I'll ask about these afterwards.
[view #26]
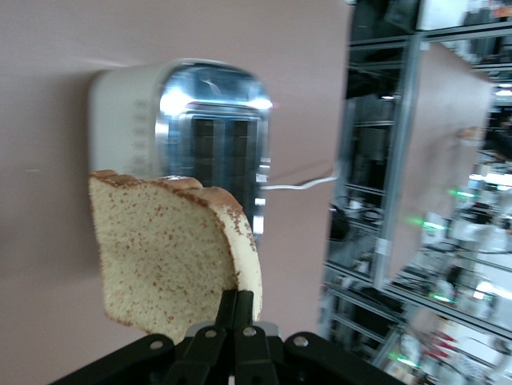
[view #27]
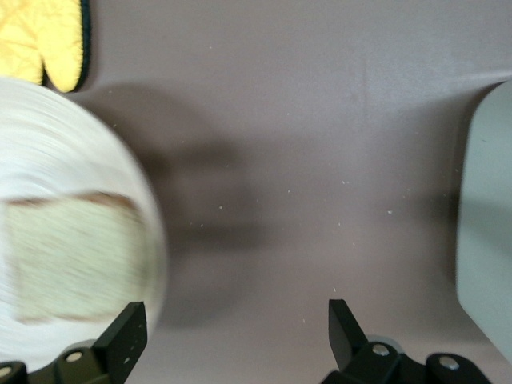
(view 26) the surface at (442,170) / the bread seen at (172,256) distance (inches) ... 85
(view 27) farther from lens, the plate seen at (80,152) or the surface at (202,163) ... surface at (202,163)
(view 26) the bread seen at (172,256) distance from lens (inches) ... 7
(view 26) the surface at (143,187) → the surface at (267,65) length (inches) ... 20
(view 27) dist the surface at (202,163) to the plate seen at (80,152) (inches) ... 5
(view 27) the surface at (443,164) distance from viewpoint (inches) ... 12
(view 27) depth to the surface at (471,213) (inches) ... 11
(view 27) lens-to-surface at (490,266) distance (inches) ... 10
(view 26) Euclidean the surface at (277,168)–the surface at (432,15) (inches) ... 44
